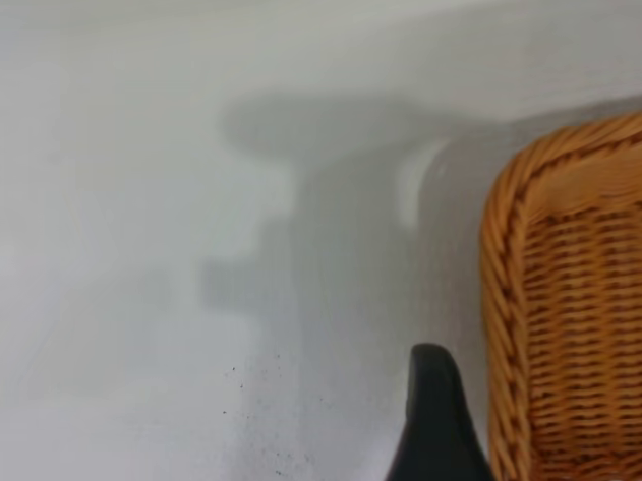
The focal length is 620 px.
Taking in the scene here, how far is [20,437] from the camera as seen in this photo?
0.296 meters

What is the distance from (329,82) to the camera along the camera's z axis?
295mm

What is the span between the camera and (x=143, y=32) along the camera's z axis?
0.292 metres

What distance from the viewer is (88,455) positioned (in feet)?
0.976

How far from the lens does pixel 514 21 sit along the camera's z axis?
29.1cm

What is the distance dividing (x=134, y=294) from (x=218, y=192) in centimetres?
6.2

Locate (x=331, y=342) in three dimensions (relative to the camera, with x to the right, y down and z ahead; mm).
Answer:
(5, 49, 299)

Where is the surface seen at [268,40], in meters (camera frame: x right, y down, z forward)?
(-0.025, -0.094, 0.293)

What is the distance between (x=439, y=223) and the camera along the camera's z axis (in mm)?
298

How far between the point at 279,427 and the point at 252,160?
0.129 meters

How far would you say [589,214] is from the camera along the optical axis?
26.8 centimetres

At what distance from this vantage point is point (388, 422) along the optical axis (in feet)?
0.988

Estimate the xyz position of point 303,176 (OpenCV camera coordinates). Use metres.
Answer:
(-0.008, -0.031, 0.296)

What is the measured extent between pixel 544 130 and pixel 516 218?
122 mm

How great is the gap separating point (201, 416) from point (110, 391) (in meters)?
0.045

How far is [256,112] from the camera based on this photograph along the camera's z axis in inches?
11.60

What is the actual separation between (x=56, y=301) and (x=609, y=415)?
255mm

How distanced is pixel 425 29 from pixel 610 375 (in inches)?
6.94
